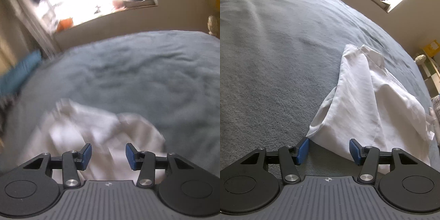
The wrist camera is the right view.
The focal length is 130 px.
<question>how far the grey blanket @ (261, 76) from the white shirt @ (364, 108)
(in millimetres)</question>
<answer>166mm</answer>
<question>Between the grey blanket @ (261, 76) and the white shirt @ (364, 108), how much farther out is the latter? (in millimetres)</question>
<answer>52mm</answer>
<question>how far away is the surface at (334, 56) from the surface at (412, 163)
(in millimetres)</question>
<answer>244mm</answer>
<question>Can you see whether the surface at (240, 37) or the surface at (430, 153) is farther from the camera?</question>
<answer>The surface at (430, 153)</answer>
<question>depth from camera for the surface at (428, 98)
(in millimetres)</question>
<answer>643mm</answer>
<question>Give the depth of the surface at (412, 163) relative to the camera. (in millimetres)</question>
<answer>72mm</answer>
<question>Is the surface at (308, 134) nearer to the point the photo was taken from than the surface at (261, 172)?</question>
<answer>No</answer>
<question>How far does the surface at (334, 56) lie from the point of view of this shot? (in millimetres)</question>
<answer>256mm</answer>
